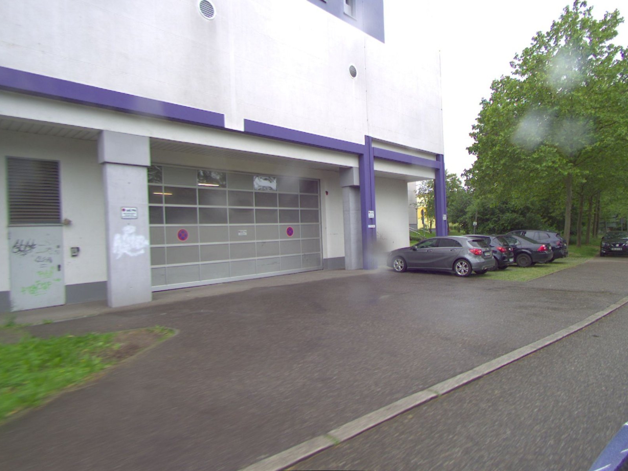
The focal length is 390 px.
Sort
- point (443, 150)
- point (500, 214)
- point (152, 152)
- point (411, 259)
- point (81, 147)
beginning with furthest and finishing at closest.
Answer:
point (500, 214), point (443, 150), point (411, 259), point (152, 152), point (81, 147)

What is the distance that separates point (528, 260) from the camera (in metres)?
17.3

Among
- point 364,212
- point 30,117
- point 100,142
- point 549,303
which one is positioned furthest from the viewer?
point 364,212

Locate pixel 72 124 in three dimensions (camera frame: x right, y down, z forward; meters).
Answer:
(-5.85, -2.60, 9.60)

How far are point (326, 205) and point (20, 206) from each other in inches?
452

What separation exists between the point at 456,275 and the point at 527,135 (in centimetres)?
1231

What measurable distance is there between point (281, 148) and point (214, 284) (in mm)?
5310

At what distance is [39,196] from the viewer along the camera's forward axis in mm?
10705

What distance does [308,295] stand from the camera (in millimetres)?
10383

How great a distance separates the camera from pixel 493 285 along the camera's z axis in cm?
1134

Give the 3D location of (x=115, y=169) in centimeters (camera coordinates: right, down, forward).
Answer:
(-516, -165, 1030)

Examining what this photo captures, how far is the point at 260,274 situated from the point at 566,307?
1093 cm

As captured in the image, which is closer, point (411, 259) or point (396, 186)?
point (411, 259)

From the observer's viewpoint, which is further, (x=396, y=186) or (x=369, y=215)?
(x=396, y=186)

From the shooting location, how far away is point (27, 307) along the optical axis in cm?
1044

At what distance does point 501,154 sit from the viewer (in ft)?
80.6

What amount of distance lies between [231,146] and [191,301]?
200 inches

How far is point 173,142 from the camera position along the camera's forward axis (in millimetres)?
11713

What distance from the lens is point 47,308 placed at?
34.4 feet

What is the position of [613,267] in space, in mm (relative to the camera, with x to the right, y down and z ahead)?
(12664, 1285, 16133)

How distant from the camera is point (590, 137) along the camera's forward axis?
2094 cm

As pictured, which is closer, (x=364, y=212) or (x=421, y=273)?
(x=421, y=273)

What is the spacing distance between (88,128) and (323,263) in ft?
37.0
